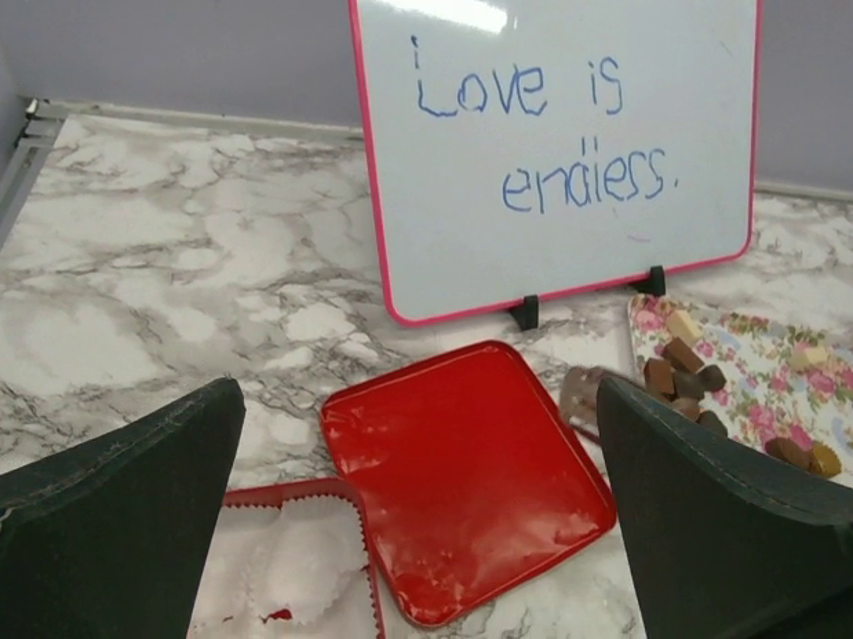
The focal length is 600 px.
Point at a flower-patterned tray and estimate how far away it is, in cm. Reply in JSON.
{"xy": [775, 401], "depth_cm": 56.5}
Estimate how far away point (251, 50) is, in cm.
61.0
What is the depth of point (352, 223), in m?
0.596
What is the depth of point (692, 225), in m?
0.609
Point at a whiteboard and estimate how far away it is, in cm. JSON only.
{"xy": [556, 88], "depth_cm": 51.6}
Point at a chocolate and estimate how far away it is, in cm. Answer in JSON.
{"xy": [678, 353], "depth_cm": 55.9}
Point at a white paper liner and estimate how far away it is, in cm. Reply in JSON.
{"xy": [309, 557], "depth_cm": 38.8}
